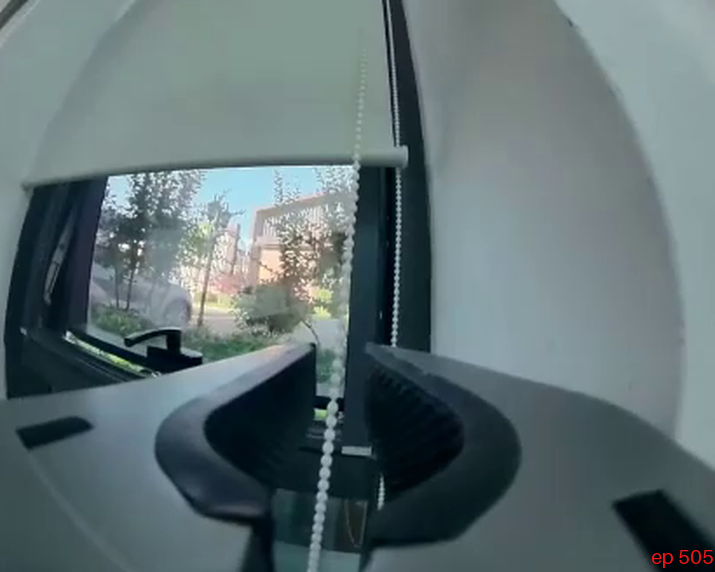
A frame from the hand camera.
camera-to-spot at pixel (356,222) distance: 309 mm
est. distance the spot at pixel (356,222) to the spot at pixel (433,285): 118 mm
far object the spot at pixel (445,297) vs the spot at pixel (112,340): the spot at pixel (112,340)
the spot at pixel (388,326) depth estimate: 302 mm
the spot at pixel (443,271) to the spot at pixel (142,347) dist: 525 mm
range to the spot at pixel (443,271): 234 mm
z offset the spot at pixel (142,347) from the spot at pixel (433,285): 155 mm
